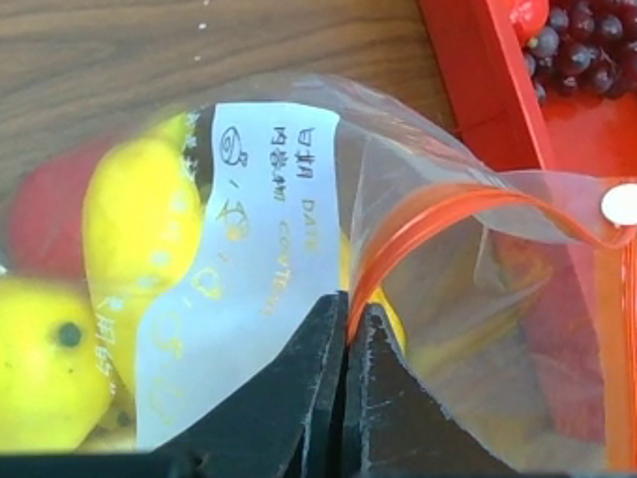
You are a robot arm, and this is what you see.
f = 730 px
**Camera distance of the grapes?**
Roughly 17.6 inches

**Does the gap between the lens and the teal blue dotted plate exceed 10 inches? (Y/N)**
No teal blue dotted plate in this image

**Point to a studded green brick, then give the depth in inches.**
No studded green brick in view

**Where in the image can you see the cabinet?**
No cabinet visible

